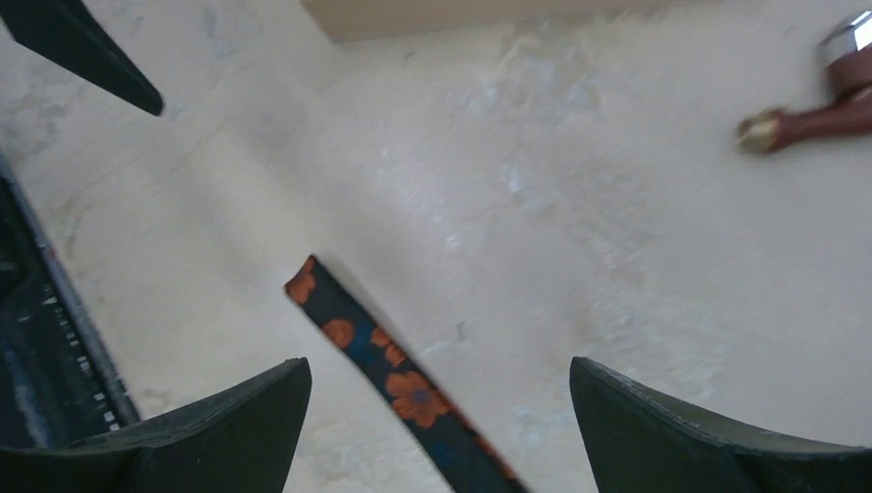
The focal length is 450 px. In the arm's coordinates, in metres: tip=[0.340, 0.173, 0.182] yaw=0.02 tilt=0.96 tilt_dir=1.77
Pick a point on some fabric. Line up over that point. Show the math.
Fabric: pixel (467, 461)
Going straight down, the gripper lands at: (498, 351)
Offset right in the image ≈ -0.021 m
Offset up in the image ≈ -0.071 m
Image right, in the arm's axes = (cos(yaw), sin(yaw)) = (cos(0.02), sin(0.02)) = (1.000, 0.020)
Image up, in the arm's axes = (-sin(yaw), cos(yaw)) = (-0.020, 1.000)
Move = offset right × image right + offset up × image up = -0.021 × (1.000, 0.020) + (-0.071) × (-0.020, 1.000) = (-0.020, -0.071) m
Target = tip + move = (0.340, 0.173) + (-0.020, -0.071) = (0.320, 0.102) m
Length of the move = √((-0.020)² + (-0.071)²) = 0.074 m
Lined up to begin with (within 0.02 m)? 0.074 ≥ 0.02, so no
